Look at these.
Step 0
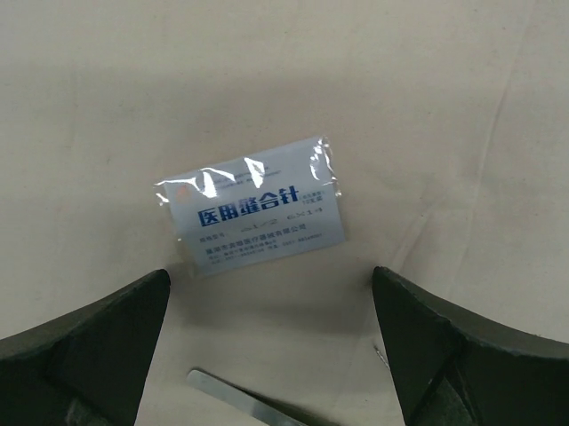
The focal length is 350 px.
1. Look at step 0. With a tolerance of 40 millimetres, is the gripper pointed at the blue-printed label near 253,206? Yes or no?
Yes.
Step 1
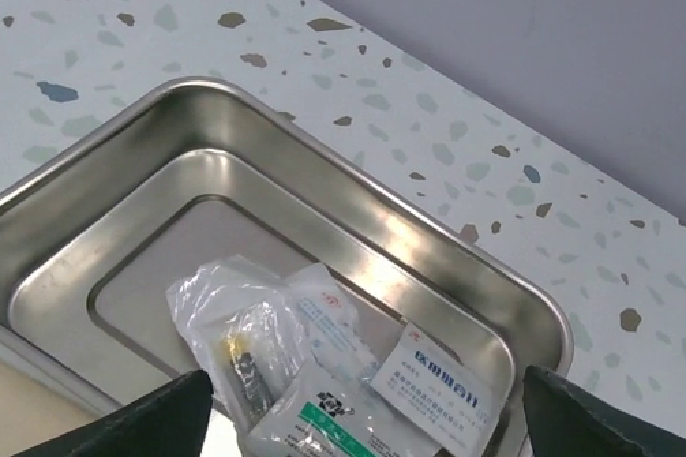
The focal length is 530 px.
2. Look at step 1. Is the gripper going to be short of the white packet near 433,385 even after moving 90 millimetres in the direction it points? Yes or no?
No.
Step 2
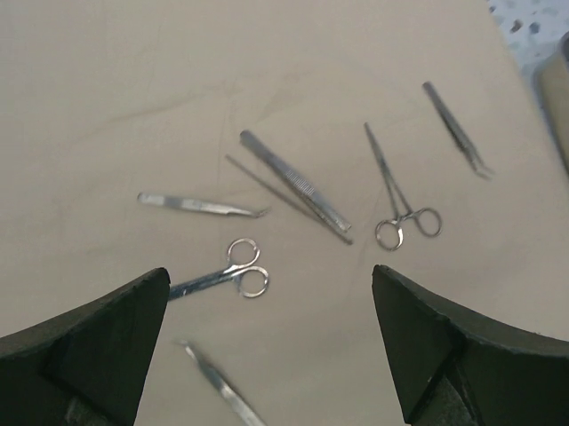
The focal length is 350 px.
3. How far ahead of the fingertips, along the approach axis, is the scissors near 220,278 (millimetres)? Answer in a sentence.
The scissors near 220,278 are 78 millimetres ahead.
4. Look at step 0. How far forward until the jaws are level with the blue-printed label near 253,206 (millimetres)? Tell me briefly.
The blue-printed label near 253,206: 19 millimetres.
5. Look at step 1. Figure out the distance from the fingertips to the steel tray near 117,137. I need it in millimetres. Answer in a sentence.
It measures 181 millimetres.
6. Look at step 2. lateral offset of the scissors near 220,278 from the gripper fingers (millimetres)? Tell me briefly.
51 millimetres left, roughly.
